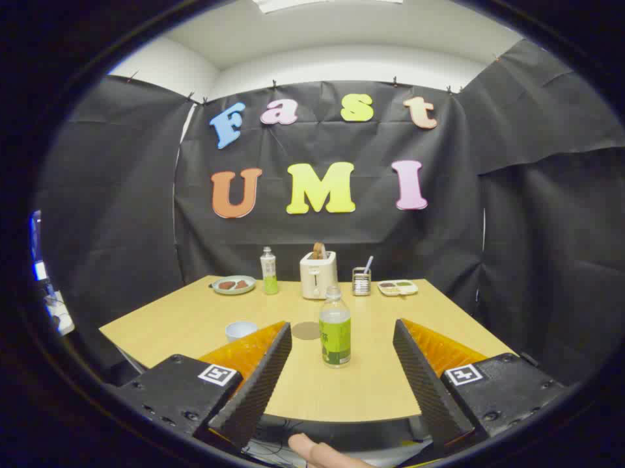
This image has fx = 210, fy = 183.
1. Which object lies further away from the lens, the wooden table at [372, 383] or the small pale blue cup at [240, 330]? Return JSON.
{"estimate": "small pale blue cup"}
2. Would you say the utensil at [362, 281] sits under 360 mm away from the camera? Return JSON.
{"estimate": false}
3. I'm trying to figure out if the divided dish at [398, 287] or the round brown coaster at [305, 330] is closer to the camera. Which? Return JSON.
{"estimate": "round brown coaster"}
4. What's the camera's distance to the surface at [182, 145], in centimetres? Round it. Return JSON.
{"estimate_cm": 115}
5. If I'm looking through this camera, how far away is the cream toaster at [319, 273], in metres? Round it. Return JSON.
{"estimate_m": 0.74}
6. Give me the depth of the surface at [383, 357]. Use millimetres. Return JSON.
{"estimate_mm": 352}
